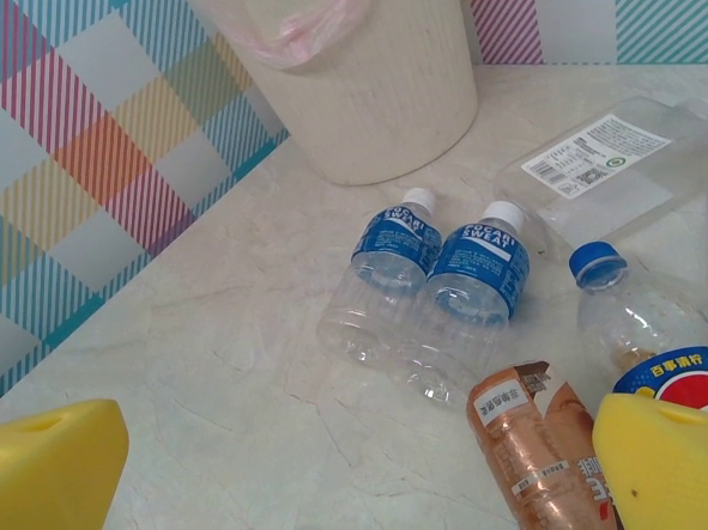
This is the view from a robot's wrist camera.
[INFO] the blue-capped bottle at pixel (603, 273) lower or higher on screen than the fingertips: higher
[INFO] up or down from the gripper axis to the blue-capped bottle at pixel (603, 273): down
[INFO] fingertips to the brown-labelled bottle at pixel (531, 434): 8.4 cm right / 10.8 cm down / 9.3 cm forward
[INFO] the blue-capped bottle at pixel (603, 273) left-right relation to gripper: right
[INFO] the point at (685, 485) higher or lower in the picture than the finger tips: lower
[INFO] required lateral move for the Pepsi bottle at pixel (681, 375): right
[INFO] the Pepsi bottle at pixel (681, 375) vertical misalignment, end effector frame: 7.7 cm down
